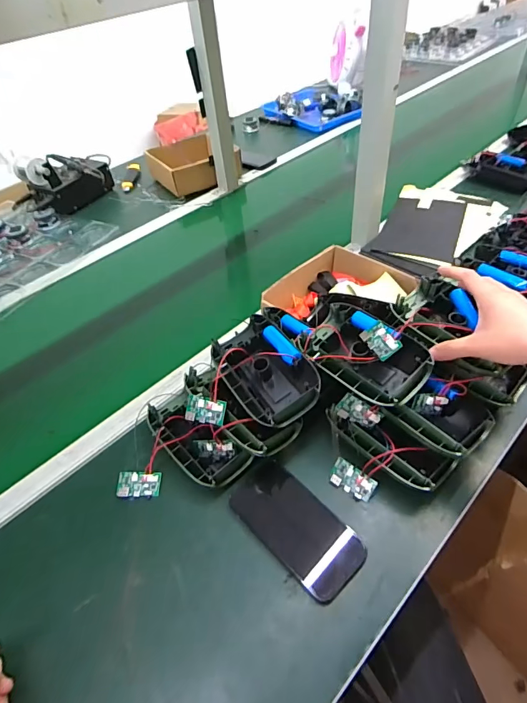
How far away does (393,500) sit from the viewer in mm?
498

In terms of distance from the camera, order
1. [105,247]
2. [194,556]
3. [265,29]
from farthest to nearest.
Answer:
[265,29], [105,247], [194,556]

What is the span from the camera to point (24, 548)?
49.2cm

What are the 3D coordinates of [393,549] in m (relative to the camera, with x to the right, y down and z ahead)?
(0.147, 0.223, 0.464)

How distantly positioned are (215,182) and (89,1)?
29.16 inches

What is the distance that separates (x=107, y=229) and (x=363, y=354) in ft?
2.497

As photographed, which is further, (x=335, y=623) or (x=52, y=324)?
(x=52, y=324)

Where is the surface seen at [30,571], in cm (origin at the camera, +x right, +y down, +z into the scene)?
(-26.9, 25.4, 47.5)

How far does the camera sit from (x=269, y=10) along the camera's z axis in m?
1.474

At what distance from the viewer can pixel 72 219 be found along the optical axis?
3.494ft

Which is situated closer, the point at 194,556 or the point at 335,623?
the point at 335,623

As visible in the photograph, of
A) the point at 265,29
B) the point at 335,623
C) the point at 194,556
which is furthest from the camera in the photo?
the point at 265,29

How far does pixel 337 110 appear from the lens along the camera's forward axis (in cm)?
135.5

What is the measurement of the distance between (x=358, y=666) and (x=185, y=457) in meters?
0.286

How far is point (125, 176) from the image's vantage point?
1.202 m

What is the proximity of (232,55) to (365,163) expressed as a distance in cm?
115.7

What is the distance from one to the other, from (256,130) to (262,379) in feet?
3.706

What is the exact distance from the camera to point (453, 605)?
3.370ft

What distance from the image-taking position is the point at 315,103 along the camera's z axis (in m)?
1.419

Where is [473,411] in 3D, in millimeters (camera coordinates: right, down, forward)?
(267, 76, 524)

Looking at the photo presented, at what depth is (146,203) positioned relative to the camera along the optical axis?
3.527 feet

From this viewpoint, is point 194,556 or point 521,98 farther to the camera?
point 521,98

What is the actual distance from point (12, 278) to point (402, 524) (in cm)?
88.8
